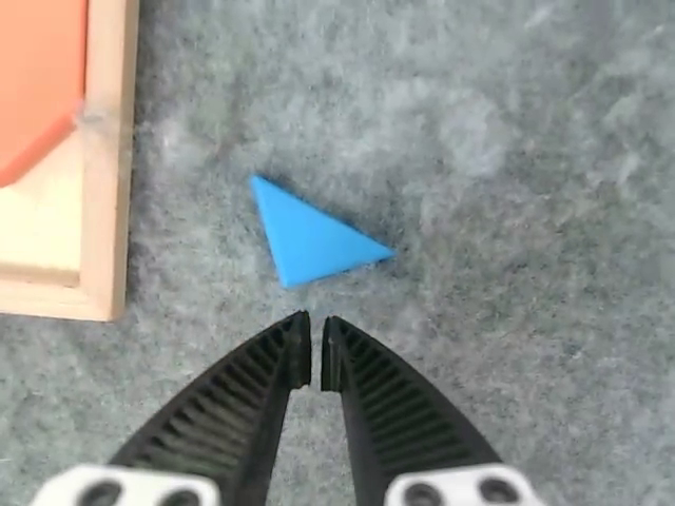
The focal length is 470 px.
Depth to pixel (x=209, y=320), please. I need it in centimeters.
Approximately 14.8 centimeters
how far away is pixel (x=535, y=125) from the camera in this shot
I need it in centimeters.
Approximately 14.3 centimeters
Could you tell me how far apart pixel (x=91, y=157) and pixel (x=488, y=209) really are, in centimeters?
Approximately 11.7 centimeters
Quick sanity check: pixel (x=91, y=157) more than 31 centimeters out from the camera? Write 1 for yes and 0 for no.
0
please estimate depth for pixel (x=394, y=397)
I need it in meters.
Approximately 0.098 meters
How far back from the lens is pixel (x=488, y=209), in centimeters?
Approximately 14.6 centimeters
